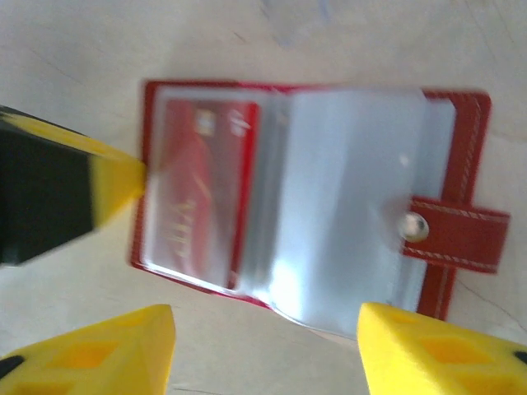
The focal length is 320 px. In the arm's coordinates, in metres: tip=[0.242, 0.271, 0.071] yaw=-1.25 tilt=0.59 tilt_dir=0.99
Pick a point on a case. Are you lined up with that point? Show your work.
Case: at (308, 203)
Where the gripper would land: (306, 280)
Offset right in the picture ≈ 0.000 m
Offset up in the picture ≈ 0.033 m
Picture right, in the arm's axes = (cos(yaw), sin(yaw)) = (cos(-1.25), sin(-1.25)) = (0.315, -0.949)
Picture up, in the arm's axes = (-sin(yaw), cos(yaw)) = (0.949, 0.315)
Move = offset right × picture right + offset up × picture up = 0.000 × (0.315, -0.949) + 0.033 × (0.949, 0.315) = (0.031, 0.010) m
New position = tip + move = (0.242, 0.271) + (0.031, 0.010) = (0.273, 0.281) m
Distance to move = √(0.031² + 0.010²) = 0.033 m
Lined up (within 0.02 m)? 0.033 ≥ 0.02, so no
